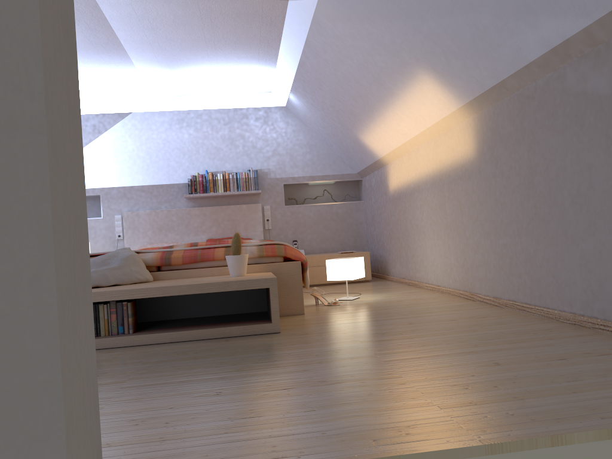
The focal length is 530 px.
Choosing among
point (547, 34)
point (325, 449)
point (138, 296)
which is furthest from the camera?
point (138, 296)

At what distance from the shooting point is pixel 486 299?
345 cm

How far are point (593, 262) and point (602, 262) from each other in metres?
0.06

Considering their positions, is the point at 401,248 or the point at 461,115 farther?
the point at 401,248

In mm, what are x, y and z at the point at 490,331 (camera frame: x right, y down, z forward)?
(877, 486, 2512)

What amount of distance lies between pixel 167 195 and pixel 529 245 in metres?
4.61

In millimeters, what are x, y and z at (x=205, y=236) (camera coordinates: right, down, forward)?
(-1208, 90, 6398)

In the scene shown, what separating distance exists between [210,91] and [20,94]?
5.71 m

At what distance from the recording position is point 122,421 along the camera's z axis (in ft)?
5.14

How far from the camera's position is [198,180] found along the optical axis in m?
6.34

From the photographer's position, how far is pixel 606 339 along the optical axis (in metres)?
2.18

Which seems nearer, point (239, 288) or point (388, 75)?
point (239, 288)

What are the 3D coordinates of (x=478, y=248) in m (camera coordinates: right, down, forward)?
(1.16, 0.13, 3.56)

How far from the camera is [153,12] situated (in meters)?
4.19

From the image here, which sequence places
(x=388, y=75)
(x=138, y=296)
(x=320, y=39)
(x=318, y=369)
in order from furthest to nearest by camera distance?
1. (x=320, y=39)
2. (x=388, y=75)
3. (x=138, y=296)
4. (x=318, y=369)

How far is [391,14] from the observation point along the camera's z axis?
10.6 ft

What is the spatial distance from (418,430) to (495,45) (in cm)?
216

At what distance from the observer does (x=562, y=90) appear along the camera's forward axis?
8.33 feet

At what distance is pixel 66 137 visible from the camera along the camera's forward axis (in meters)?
1.04

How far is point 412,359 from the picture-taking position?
208 centimetres

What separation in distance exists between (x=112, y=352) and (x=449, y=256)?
254cm

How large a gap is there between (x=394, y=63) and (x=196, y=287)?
2.09 meters
